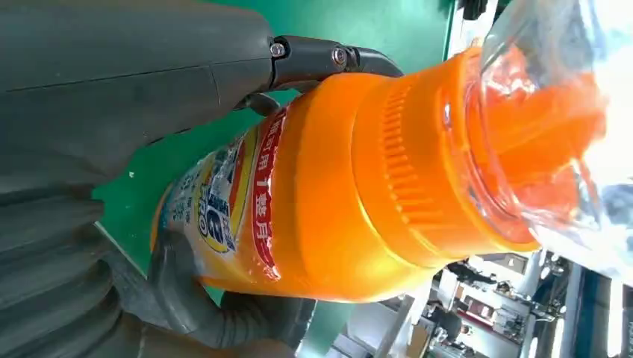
Pixel (285,27) sits 342 millimeters from the camera.
Of pixel (205,137) and pixel (138,198), the one farther from the camera is pixel (205,137).
The camera sees pixel (165,151) at a depth of 270 millimeters.
